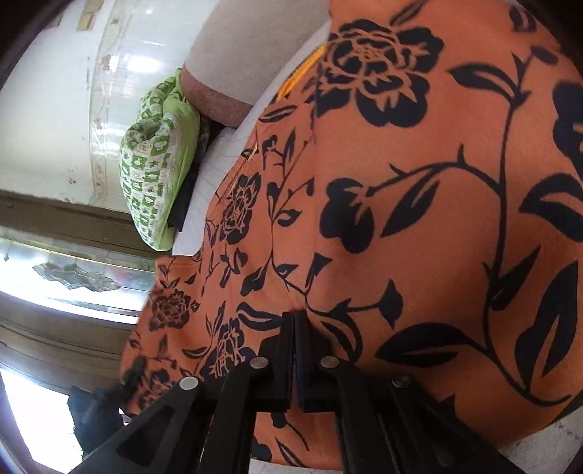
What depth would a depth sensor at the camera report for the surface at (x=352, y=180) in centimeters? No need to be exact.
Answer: 11 cm
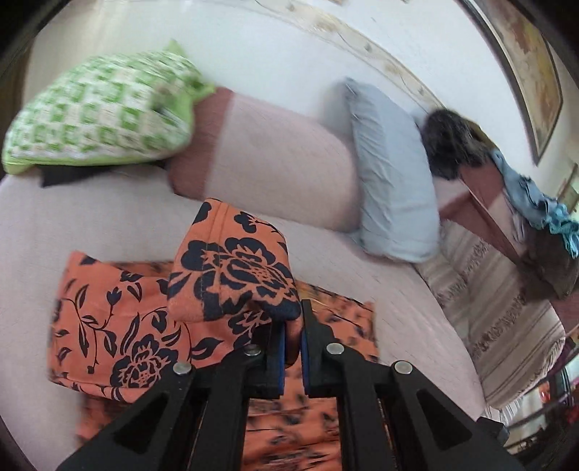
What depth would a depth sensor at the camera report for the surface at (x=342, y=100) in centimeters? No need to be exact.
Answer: 64 cm
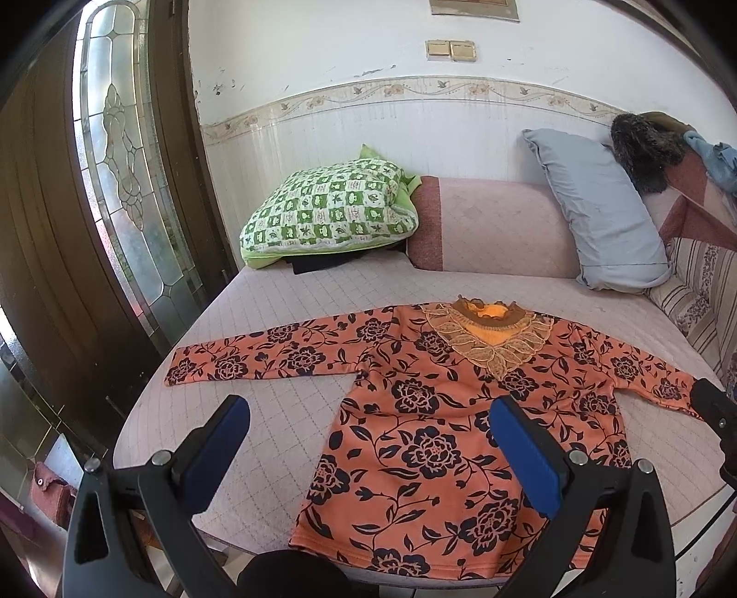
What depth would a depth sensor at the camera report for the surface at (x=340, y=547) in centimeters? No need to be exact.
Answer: 24 cm
